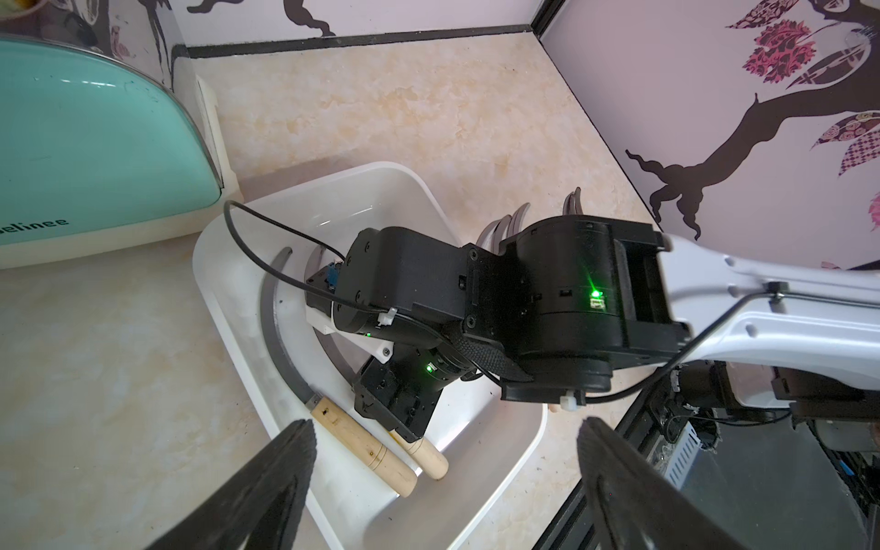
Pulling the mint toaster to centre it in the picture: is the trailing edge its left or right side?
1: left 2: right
1
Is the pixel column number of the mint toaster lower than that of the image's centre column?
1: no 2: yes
2
